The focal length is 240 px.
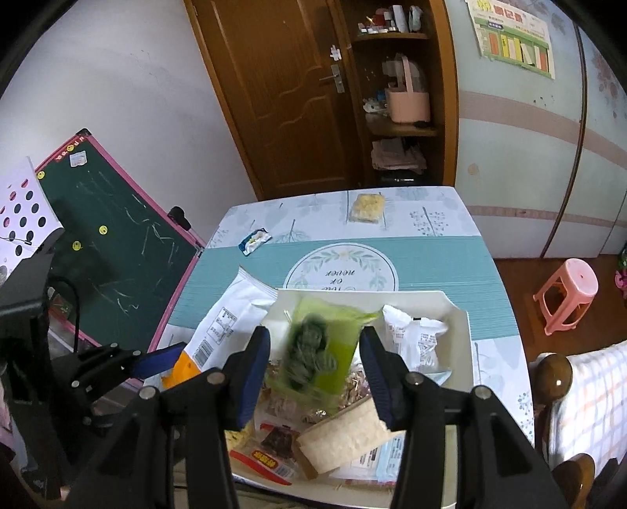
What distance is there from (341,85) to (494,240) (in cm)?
120.5

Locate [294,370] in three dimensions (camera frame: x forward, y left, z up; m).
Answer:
(0.114, 0.010, -0.051)

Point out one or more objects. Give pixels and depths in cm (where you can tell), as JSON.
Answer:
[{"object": "green snack packet", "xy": [321, 353], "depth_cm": 11.3}, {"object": "pink stool", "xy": [567, 293]}, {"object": "tray", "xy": [454, 313], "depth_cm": 25.7}]

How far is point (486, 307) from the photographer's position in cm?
30.4

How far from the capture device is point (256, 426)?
261 mm

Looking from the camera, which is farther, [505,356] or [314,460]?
[505,356]

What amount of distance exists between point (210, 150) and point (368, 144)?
966 millimetres

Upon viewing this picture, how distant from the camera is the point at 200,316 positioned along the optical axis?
42.3cm

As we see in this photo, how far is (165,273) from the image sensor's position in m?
0.661

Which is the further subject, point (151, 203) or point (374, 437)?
point (151, 203)

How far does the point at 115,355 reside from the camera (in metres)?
0.131

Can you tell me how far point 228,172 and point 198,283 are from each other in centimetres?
117.4

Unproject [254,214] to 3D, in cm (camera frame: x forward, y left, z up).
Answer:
(62.4, 16.2, 15.0)

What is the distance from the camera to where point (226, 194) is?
1.407m

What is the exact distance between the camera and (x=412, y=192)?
0.544 meters

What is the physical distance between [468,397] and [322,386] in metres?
0.070

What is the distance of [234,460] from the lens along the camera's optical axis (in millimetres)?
191

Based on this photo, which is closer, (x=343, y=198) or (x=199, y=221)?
(x=343, y=198)
